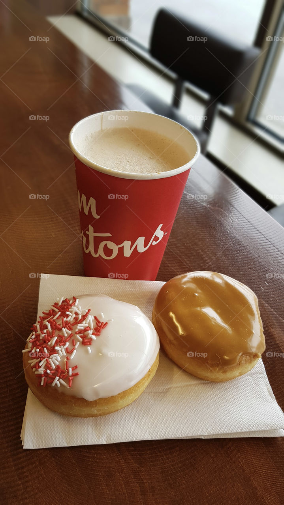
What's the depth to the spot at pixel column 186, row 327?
I'd say 37.4 cm.
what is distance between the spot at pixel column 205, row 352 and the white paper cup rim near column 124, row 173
Straight line: 13.5 cm.
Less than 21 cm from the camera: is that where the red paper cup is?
No.
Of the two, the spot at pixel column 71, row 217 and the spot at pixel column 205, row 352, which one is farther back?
That would be the spot at pixel column 71, row 217.
